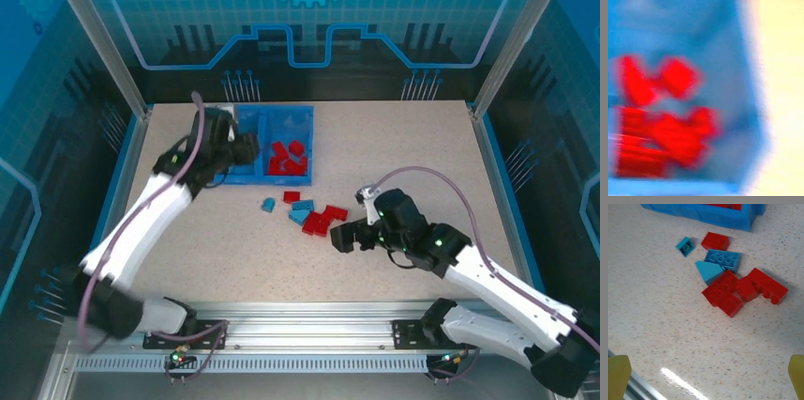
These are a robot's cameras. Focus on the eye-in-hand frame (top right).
Q1. distance camera the surface at 637,4
Options: 6.4 in | 15.5 in | 10.0 in | 4.1 in
A1. 15.5 in

Q2. Report the depth value at the surface at 640,113.
Options: 13.9 in | 3.8 in | 26.6 in | 7.3 in
A2. 13.9 in

Q3. Find the distance between the surface at 778,146 and the camera.
Options: 31.1 in | 53.8 in | 17.9 in | 10.4 in
A3. 17.9 in

